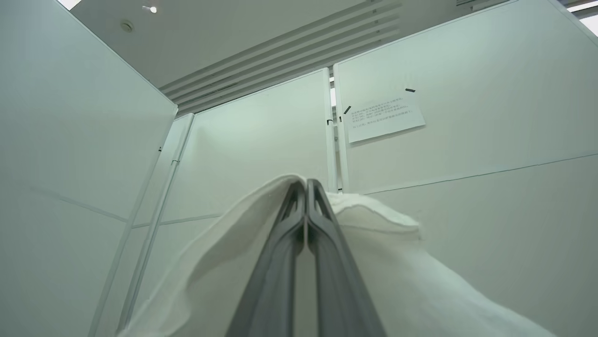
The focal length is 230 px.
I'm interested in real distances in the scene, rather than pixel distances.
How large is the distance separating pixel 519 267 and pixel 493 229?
80mm

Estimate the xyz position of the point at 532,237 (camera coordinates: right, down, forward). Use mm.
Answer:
(470, 139, 441)

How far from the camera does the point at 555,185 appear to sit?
0.459m

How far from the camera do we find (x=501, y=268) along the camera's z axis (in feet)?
1.456

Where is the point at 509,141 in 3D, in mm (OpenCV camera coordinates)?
(504, -64, 534)

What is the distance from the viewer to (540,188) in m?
0.467

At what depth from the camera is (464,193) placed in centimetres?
52.4

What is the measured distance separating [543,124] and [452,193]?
0.275m

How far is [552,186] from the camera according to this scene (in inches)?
18.09

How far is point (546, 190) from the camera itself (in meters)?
0.461

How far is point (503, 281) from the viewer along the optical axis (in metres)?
0.434

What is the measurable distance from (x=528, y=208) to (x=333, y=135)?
0.504 m

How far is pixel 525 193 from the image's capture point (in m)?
0.475

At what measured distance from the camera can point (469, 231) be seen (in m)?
0.492

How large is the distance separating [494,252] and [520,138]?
27.9 cm

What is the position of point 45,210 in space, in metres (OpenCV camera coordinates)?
(-0.749, 0.126, 0.643)
